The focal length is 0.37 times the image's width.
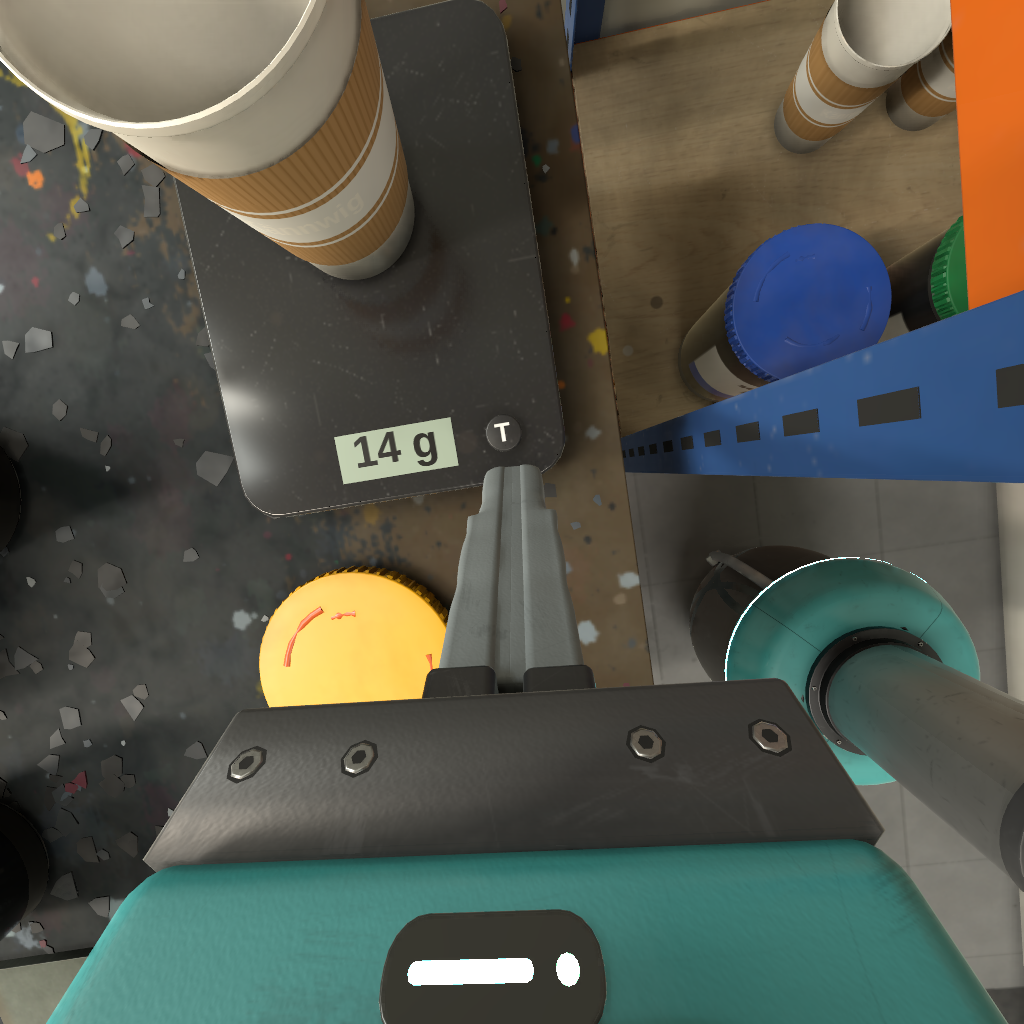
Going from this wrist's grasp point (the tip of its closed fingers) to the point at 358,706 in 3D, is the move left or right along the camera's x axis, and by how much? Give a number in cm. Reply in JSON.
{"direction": "left", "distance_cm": 2.3}

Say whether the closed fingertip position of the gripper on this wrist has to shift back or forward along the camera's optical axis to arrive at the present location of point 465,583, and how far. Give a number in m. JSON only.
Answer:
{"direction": "back", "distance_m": 0.066}

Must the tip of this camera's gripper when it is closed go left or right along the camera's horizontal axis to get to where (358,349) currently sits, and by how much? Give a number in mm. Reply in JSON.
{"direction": "left", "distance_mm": 77}

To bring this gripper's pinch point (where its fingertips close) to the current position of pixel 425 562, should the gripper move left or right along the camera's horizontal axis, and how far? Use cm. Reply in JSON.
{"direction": "left", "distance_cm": 4.9}

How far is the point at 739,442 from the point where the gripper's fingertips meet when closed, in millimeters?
114

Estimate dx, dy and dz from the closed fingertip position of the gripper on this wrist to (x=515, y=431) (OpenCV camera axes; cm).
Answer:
(0.1, -2.9, 3.8)

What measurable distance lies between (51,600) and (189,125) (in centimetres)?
28.8

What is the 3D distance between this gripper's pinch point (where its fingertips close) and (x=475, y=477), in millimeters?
48

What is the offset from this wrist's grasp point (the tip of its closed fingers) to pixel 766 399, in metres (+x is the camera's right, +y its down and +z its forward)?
(0.103, -0.035, 0.005)

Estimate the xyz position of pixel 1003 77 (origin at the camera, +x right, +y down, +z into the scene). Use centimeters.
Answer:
(9.5, -8.4, 8.1)

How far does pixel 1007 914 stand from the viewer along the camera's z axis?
1.052 meters

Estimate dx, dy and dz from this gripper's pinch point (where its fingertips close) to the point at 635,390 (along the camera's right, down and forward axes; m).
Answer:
(0.136, -0.124, 0.300)

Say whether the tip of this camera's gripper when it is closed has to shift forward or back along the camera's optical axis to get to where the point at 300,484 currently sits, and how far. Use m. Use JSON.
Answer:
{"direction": "forward", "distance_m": 0.049}

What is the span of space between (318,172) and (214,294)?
0.122 m

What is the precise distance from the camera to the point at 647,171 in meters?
0.445

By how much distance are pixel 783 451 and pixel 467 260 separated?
164 mm

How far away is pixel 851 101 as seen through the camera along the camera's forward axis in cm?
36.3

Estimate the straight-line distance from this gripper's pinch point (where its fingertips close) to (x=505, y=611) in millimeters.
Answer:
82

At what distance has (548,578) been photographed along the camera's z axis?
0.329 feet

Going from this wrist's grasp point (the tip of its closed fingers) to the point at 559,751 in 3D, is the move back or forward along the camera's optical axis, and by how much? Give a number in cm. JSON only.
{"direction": "back", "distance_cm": 11.5}
